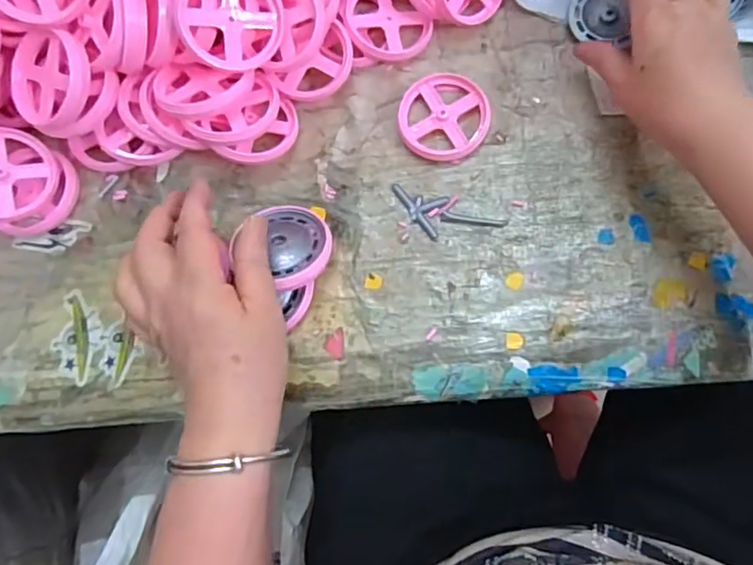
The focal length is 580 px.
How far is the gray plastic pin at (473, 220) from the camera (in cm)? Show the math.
Endpoints: (438, 216), (504, 226)
Real span ≈ 4.5 cm
Span in pixels = √((504 − 438)² + (226 − 216)²) = 67 px
Distance = focal length × real span / span in pixels = 580 × 4.5 / 67 = 39.0 cm
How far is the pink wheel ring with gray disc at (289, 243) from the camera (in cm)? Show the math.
Endpoints: (284, 205), (306, 285)
Real span ≈ 5.5 cm
Span in pixels = √((306 − 284)² + (285 − 205)²) = 83 px
Distance = focal length × real span / span in pixels = 580 × 5.5 / 83 = 38.4 cm
